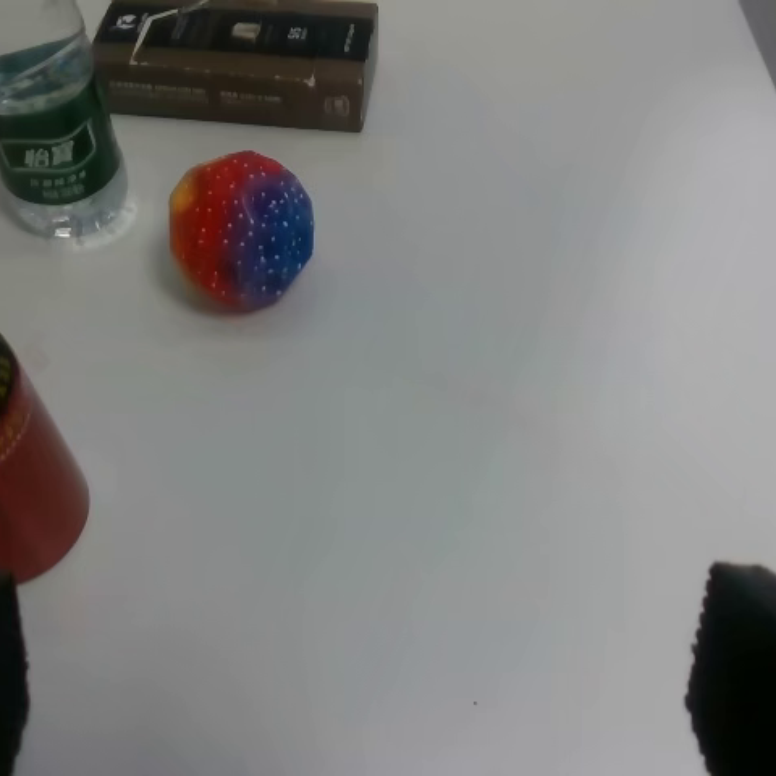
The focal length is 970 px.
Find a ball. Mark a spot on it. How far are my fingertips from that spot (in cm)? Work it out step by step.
Where the fingertips would meet: at (378, 644), depth ≈ 12.0 cm
Ball: at (241, 230), depth ≈ 42.1 cm
Forward = object depth − fingertip depth = 42.1 − 12.0 = 30.1 cm
Right of the fingertips ≈ -4.7 cm
Down from the fingertips ≈ -10.2 cm
Distance = √(forward² + right² + down²) = √(30.1² + (-4.7)² + (-10.2)²) = 32.1 cm
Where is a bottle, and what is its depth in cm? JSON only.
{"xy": [36, 112], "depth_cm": 43.3}
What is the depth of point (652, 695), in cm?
35.4
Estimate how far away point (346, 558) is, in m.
0.391
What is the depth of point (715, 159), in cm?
51.8
